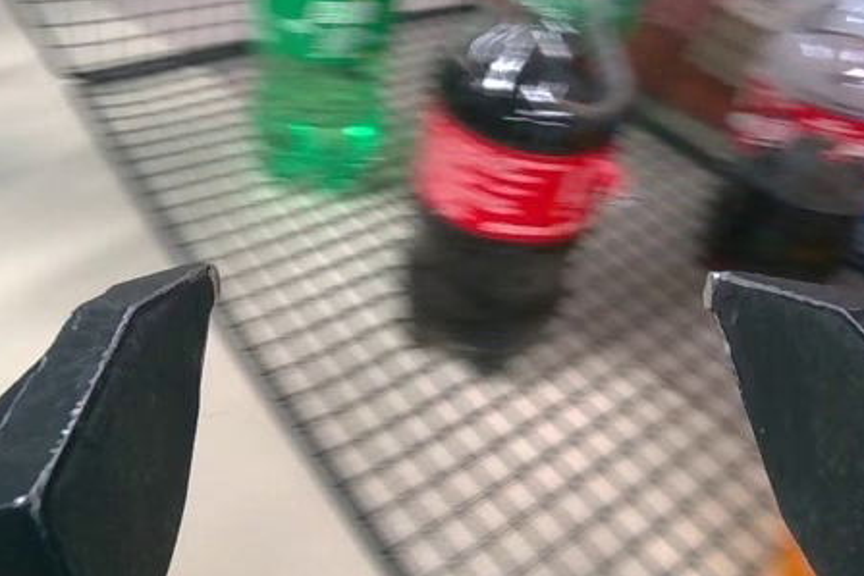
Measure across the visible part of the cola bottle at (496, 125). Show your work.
Physical span: about 5.9 cm
Edges: (431, 112), (614, 150)
Apparent span = sqrt((614 - 431)^2 + (150 - 112)^2) = 187 px
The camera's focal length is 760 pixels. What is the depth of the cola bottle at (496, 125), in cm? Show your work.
Distance = focal length * physical span / apparent span = 760 * 5.9 / 187 = 24.0 cm
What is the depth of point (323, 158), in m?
0.346
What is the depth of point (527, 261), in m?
0.268
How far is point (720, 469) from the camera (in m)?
0.268
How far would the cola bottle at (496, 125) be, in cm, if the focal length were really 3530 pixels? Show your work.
Distance = focal length * physical span / apparent span = 3530 * 5.9 / 187 = 111.4 cm
